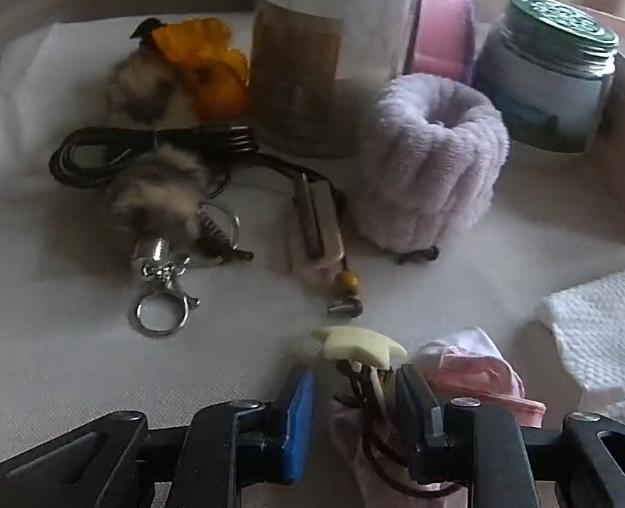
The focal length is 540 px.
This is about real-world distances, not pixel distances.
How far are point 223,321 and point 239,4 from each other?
503 mm

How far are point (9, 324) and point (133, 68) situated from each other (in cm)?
13.9

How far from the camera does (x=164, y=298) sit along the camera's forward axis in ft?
0.635

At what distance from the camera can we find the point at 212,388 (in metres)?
0.170

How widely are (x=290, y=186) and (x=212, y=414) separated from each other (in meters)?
0.164

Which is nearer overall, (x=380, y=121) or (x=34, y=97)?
(x=380, y=121)

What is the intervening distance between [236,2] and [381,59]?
1.367 feet

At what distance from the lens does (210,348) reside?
7.15 inches

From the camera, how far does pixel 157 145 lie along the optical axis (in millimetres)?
217

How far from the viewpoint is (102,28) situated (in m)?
0.355

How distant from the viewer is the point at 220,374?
0.573 feet

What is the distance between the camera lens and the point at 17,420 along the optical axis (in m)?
0.150

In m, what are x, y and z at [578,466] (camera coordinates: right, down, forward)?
(0.041, 0.034, 0.074)

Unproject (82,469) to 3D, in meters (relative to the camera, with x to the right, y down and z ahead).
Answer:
(-0.038, 0.035, 0.078)

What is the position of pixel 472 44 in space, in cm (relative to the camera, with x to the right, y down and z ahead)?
(8.1, -10.8, 25.8)

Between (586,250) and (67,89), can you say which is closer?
(586,250)

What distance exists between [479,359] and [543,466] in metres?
0.060

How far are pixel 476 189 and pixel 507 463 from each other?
138 millimetres

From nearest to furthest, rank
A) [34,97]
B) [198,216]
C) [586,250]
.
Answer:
[198,216] → [586,250] → [34,97]

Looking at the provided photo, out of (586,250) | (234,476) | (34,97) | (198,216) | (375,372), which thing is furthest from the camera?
(34,97)

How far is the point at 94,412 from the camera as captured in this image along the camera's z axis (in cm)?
15.8

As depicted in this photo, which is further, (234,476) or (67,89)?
(67,89)

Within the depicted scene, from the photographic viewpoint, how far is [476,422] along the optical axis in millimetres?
91
